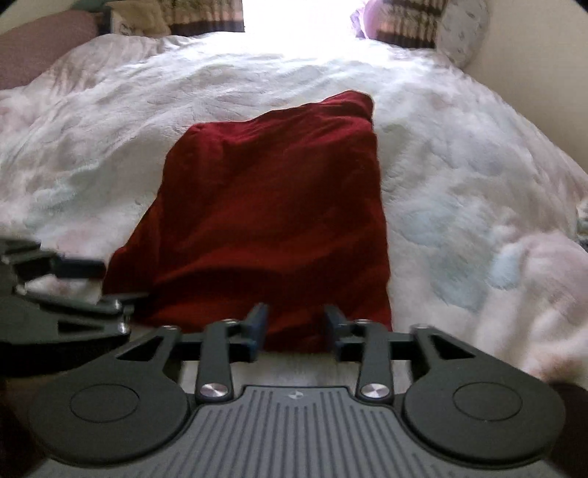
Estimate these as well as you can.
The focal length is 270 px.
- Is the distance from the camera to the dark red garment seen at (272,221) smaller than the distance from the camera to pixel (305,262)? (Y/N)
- N
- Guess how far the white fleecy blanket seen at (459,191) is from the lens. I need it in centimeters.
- 29.7 centimetres
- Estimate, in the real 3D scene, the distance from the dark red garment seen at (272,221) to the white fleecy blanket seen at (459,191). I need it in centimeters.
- 24.6 centimetres
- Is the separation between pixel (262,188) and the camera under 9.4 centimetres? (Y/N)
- N
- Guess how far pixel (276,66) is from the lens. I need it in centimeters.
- 61.8 centimetres
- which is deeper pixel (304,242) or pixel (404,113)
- pixel (404,113)
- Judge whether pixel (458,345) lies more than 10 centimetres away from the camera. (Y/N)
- N
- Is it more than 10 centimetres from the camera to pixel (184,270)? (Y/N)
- Y
